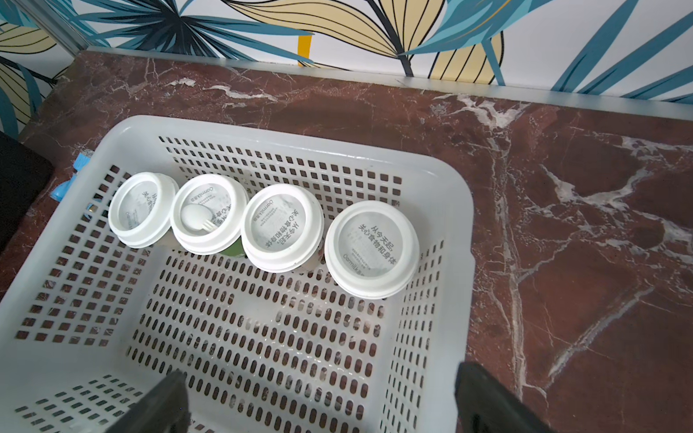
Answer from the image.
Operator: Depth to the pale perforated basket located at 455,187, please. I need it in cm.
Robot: 21.2 cm from the camera.
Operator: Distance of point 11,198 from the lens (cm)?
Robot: About 37.3 cm.
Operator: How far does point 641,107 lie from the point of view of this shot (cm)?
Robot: The camera is 33.9 cm from point 641,107.
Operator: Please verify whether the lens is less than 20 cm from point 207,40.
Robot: no
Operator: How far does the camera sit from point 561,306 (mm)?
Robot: 275 mm from the camera.
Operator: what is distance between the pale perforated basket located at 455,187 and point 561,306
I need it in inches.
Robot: Just about 6.1 in.
